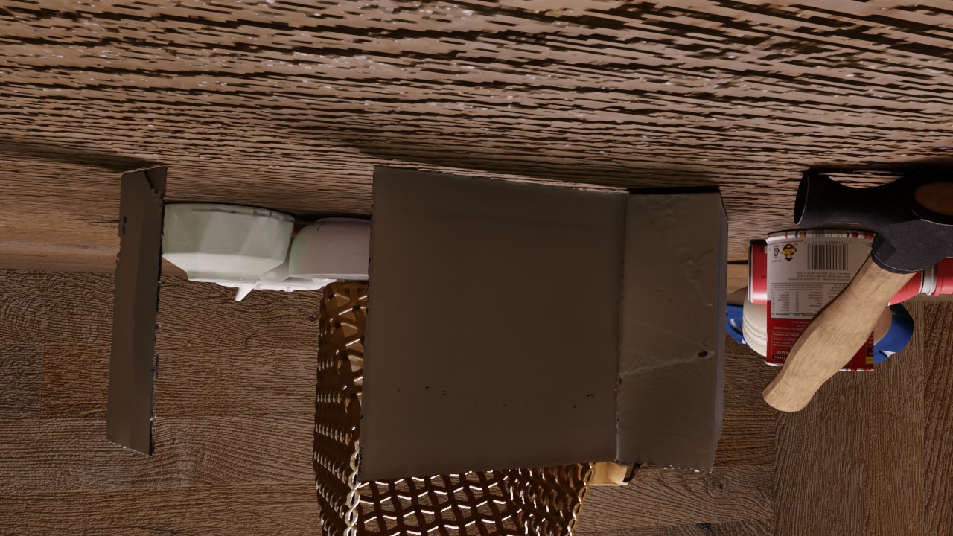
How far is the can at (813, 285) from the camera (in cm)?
60.4
